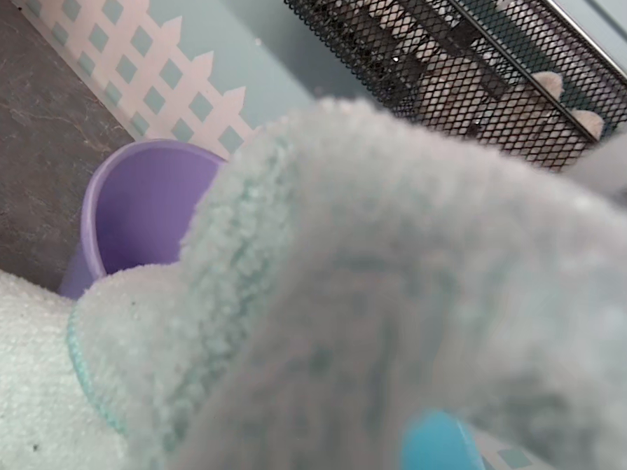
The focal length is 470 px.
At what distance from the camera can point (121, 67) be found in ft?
2.216

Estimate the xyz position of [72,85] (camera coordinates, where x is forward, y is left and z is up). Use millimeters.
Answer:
(601, 340, 198)

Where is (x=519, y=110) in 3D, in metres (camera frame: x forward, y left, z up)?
(0.357, -0.134, 0.080)

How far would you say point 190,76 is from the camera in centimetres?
64.8

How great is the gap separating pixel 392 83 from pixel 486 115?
7.0 cm

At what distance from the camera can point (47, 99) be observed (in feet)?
1.841

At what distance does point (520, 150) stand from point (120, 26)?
21.95 inches

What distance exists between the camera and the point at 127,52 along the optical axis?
0.661 metres

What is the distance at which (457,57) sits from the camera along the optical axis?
357 millimetres

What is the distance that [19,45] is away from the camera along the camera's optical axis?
0.570 metres

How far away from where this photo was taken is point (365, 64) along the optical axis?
1.267 ft

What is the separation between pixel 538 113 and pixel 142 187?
12.48 inches

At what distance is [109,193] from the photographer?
377 mm

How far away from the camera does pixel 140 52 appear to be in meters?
0.655

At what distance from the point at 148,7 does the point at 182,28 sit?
0.200ft

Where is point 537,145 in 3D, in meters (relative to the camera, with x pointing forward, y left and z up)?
(0.365, -0.148, 0.059)

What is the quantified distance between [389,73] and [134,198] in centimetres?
24.4

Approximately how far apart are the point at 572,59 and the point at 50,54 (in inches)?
24.31
